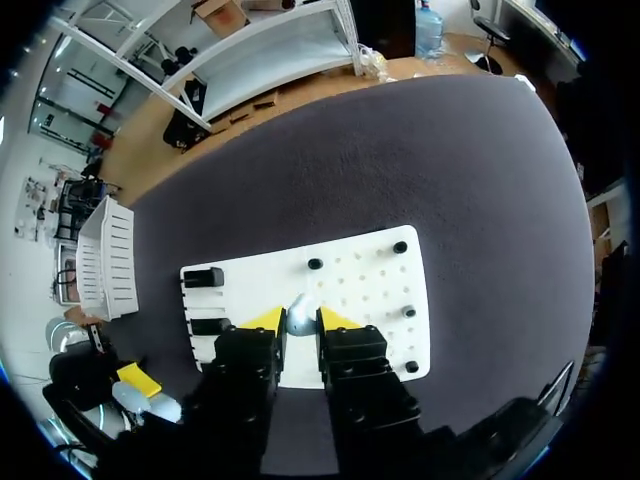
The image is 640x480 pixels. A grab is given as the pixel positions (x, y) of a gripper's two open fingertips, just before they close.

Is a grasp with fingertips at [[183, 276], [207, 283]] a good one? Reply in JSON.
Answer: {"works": false, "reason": "finger_hits_object"}

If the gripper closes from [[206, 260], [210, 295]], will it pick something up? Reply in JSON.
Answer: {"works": true}

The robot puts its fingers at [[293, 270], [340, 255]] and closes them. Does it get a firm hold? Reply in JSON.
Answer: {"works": true}

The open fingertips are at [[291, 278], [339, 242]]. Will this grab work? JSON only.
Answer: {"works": true}

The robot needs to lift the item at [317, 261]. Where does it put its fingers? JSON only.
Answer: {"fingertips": [[295, 271], [338, 255]]}

